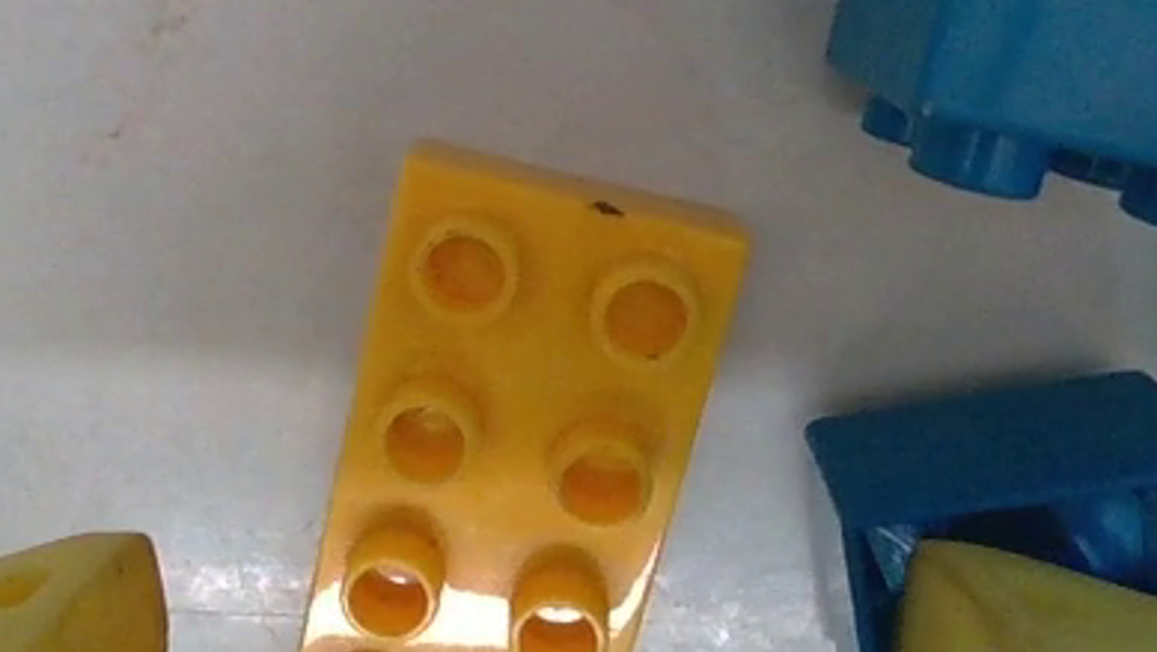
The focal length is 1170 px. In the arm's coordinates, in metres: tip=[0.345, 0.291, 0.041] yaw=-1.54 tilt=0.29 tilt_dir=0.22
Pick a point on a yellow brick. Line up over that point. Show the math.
Yellow brick: pixel (510, 477)
Going straight down, the gripper lands at: (542, 511)
Offset right in the image ≈ -0.004 m
Offset up in the image ≈ 0.003 m
Image right, in the arm's axes = (cos(yaw), sin(yaw)) = (cos(-1.54), sin(-1.54)) = (0.031, -1.000)
Image up, in the arm's axes = (-sin(yaw), cos(yaw)) = (1.000, 0.031)
Move = offset right × image right + offset up × image up = -0.004 × (0.031, -1.000) + 0.003 × (1.000, 0.031) = (0.003, 0.004) m
Target = tip + move = (0.345, 0.291) + (0.003, 0.004) = (0.348, 0.295) m
Length of the move = √(0.003² + 0.004²) = 0.005 m
Already lined up (within 0.02 m)? 0.005 < 0.02, so yes
